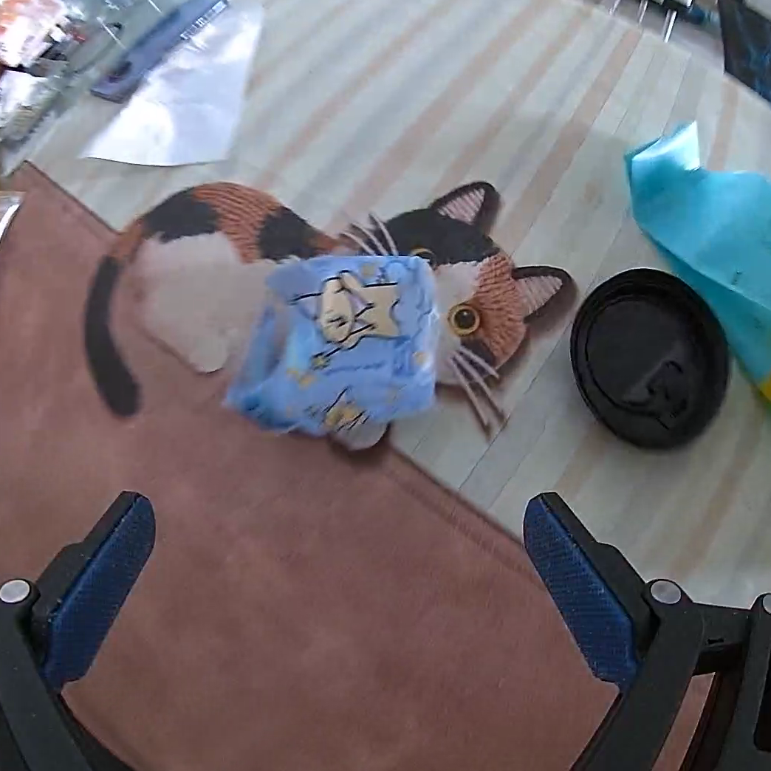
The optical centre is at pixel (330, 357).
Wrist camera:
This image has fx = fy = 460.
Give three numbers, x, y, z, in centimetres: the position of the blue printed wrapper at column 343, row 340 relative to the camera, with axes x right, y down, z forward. (0.3, -0.9, 19.5)
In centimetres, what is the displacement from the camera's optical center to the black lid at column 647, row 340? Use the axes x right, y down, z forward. (15.4, -1.0, 18.7)
